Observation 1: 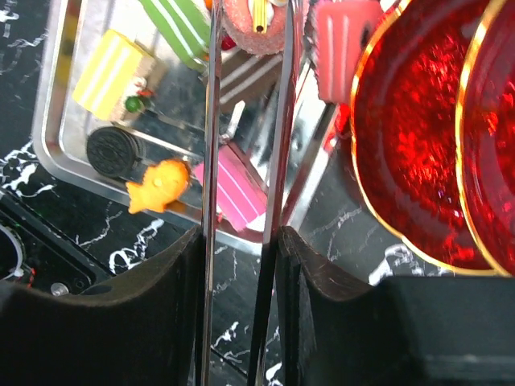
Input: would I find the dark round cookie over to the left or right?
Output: Left
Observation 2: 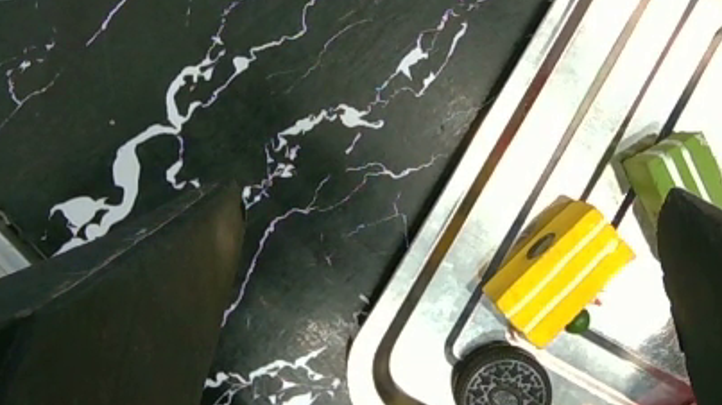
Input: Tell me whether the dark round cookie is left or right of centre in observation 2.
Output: Right
